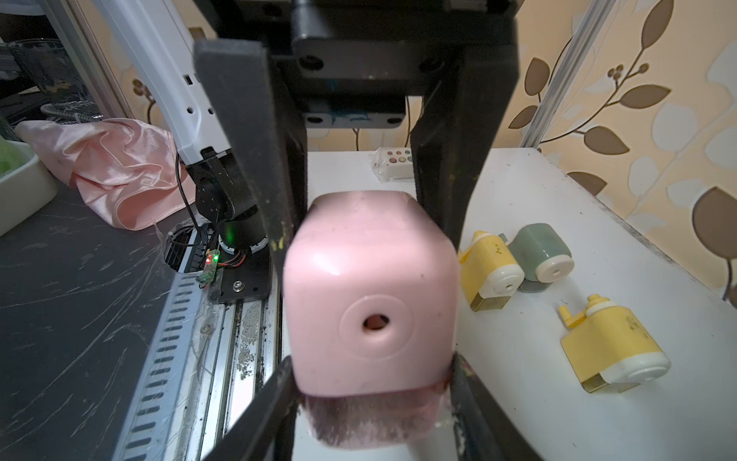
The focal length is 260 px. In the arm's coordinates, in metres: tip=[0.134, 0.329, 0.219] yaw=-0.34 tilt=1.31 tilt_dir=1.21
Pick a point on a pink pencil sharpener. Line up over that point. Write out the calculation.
Pink pencil sharpener: at (370, 287)
Where the gripper would land: (376, 373)
Gap right in the picture: about -0.006 m
Gap up in the picture: about 0.005 m
Picture right, in the arm's axes = (cos(yaw), sin(yaw)) = (cos(-0.34), sin(-0.34)) = (0.943, -0.333)
Picture up, in the arm's axes = (-sin(yaw), cos(yaw)) = (0.333, 0.943)
Move = gap right * picture right + gap up * picture up = -0.006 * (0.943, -0.333) + 0.005 * (0.333, 0.943) = (-0.004, 0.007) m
Goal = tip + move = (0.134, 0.329) + (-0.004, 0.007) = (0.130, 0.336) m
Length of the move = sqrt((-0.004)^2 + 0.007^2) = 0.008 m
Lined up before the move (within 0.02 m)? 0.008 < 0.02, so yes
